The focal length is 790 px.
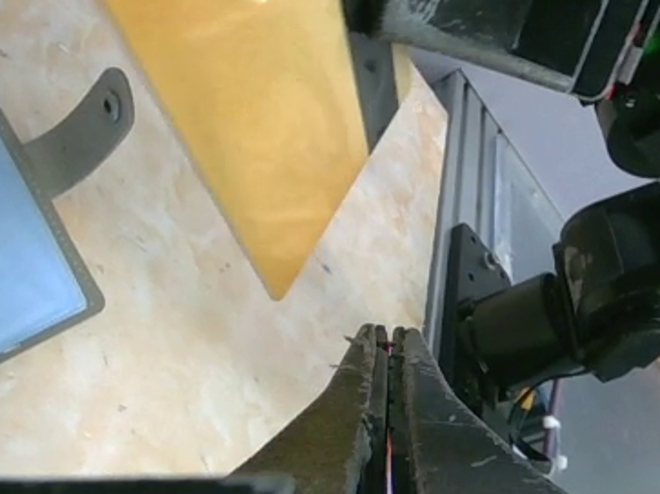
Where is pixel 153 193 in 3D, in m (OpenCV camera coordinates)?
(-0.070, -0.022, 0.322)

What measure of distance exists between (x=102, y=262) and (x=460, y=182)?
37.3 cm

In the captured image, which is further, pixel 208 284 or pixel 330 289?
pixel 330 289

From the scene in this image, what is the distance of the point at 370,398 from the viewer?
104mm

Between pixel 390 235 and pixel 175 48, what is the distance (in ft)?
1.287

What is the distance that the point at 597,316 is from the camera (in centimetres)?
41.1

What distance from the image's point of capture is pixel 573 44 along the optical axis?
0.177m

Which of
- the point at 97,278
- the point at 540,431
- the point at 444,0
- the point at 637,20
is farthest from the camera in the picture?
the point at 540,431

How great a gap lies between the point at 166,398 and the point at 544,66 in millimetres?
179

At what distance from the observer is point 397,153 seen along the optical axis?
53.1 cm

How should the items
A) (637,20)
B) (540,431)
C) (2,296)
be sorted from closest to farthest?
(637,20) < (2,296) < (540,431)

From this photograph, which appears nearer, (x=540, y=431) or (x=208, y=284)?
(x=208, y=284)

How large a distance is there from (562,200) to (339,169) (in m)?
0.689

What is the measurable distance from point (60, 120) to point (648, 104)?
0.714 ft

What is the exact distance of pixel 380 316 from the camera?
16.80 inches

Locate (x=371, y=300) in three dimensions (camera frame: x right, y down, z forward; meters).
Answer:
(0.024, 0.029, 0.427)

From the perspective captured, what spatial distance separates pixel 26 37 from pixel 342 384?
24.1cm

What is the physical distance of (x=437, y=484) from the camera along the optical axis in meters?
0.076

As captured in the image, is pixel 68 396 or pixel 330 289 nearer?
pixel 68 396

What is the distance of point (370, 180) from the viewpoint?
19.05 inches

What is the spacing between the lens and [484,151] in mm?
677

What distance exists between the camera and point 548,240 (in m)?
0.727

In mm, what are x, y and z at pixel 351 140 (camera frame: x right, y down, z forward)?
(4, -18, 136)
